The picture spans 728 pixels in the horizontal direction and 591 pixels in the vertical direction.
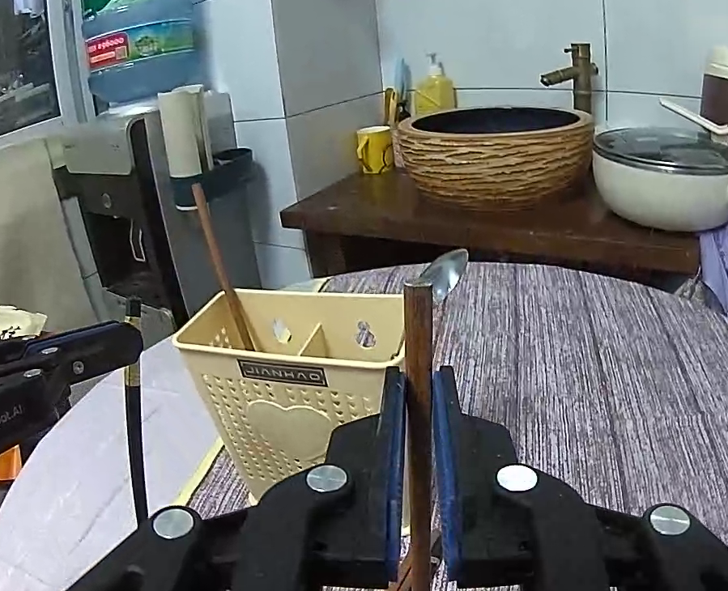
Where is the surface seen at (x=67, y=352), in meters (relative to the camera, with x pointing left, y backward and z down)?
(0.114, -0.167, 0.024)

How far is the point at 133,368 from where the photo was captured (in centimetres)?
22.3

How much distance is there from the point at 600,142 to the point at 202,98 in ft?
2.35

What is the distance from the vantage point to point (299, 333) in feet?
1.09

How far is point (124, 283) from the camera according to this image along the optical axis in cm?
111.7

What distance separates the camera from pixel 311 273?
114.0cm

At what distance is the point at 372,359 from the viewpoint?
0.32 m

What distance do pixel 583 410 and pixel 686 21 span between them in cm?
93.3

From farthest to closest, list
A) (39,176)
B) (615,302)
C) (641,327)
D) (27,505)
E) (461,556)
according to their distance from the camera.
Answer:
(39,176) → (615,302) → (641,327) → (27,505) → (461,556)

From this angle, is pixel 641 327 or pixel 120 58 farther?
pixel 120 58

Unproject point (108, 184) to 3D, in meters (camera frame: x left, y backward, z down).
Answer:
(0.544, -0.938, -0.221)

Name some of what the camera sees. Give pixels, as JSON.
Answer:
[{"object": "brown wooden chopstick", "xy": [419, 538]}]

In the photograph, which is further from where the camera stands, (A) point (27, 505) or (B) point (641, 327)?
(B) point (641, 327)

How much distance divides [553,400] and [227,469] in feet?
0.94

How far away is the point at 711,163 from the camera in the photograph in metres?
0.57

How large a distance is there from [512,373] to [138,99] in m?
0.92

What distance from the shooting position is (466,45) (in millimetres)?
1085

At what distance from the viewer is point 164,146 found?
89.6 cm
